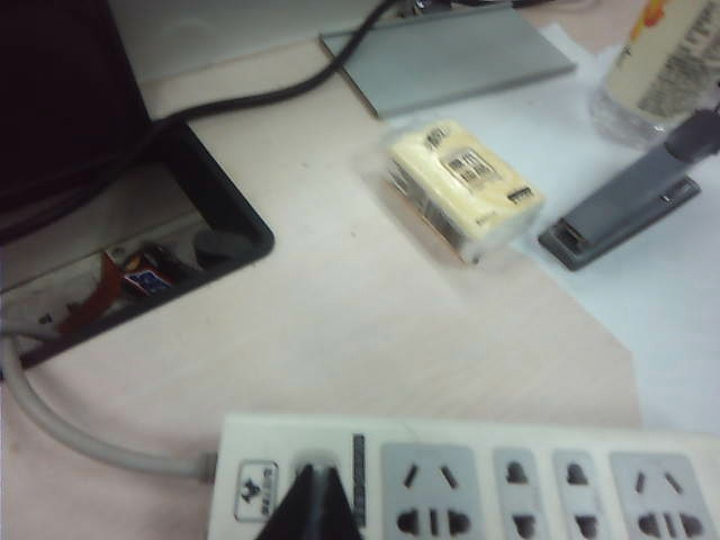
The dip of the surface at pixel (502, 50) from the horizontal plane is 0 deg.
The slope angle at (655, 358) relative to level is 1 deg.
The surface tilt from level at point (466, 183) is 4 deg.
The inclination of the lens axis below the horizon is 55 deg.
